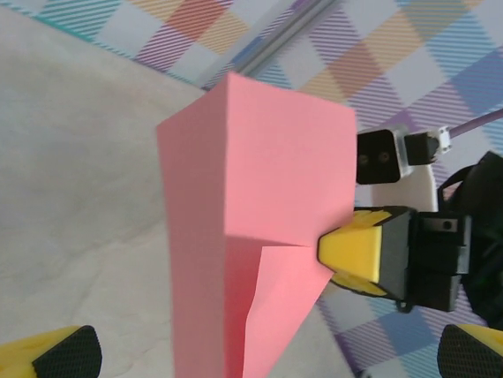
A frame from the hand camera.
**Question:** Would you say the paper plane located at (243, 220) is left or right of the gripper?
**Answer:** Left, I think.

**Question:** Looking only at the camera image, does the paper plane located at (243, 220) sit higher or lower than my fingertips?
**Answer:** The paper plane located at (243, 220) is higher in the camera image.

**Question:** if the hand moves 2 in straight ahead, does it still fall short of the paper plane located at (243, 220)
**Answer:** yes

